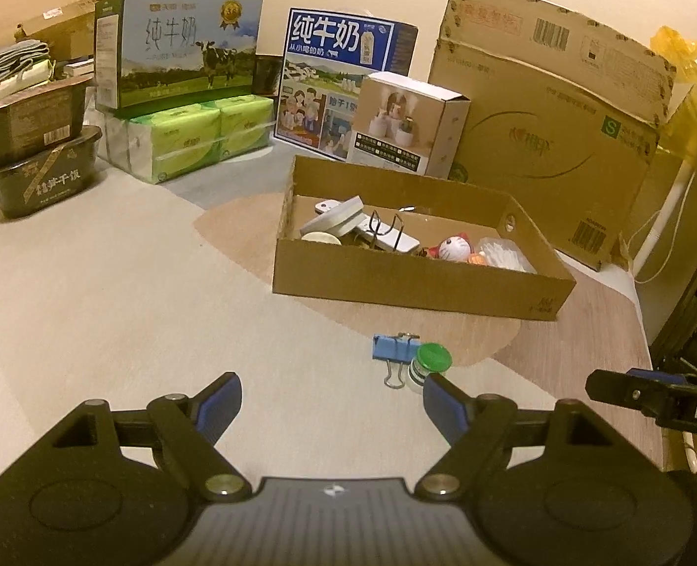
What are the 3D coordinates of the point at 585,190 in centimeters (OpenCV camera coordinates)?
(39.0, -15.2, 50.0)

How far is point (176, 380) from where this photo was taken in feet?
0.843

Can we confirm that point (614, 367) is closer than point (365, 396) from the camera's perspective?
No

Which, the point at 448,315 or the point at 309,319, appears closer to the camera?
the point at 309,319

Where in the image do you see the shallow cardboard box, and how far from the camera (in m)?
(411, 278), 0.351 m

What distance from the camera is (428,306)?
37.8cm

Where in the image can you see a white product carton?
(406, 124)

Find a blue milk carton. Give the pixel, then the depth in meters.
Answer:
(338, 70), 0.574 meters

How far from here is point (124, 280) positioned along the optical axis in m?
0.326

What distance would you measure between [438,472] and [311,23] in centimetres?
70.7

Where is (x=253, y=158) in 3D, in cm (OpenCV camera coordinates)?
(-16.6, -22.1, 61.0)

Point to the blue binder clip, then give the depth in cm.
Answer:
(390, 348), 31.2 cm

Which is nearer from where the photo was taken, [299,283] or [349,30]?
[299,283]

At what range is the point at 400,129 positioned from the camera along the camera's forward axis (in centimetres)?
49.3

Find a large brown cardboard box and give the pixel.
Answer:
(555, 139)

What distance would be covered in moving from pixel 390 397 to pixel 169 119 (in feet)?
1.557

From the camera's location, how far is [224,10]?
0.462 meters

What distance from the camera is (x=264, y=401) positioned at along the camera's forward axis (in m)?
0.262

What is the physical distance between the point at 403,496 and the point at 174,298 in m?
0.319

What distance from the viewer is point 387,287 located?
356 mm

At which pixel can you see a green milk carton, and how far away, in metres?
(179,46), 0.439 metres

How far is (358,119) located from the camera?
521mm

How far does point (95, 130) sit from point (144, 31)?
16.9 cm
